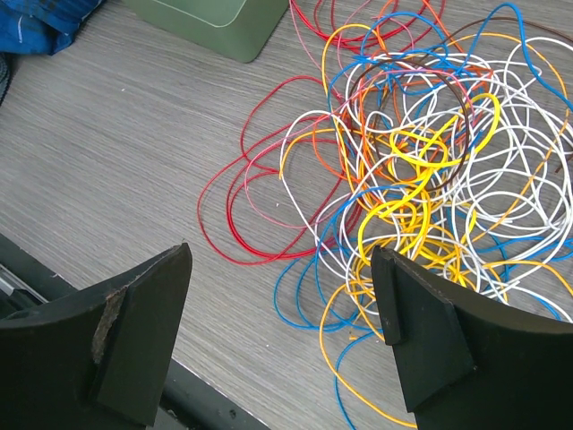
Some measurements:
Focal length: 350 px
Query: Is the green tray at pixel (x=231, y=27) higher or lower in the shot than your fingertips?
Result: Higher
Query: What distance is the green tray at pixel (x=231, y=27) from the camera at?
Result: 30.6 cm
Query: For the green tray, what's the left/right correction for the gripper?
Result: Left 4.8 cm
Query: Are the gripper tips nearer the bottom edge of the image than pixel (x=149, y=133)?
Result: Yes
